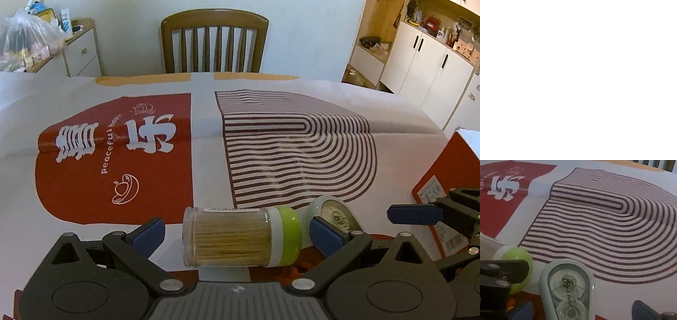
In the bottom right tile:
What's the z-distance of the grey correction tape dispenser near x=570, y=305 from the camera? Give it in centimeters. 16.5 cm.
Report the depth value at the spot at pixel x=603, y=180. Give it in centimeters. 32.6 cm.
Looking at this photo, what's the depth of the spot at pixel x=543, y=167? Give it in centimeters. 36.9 cm.
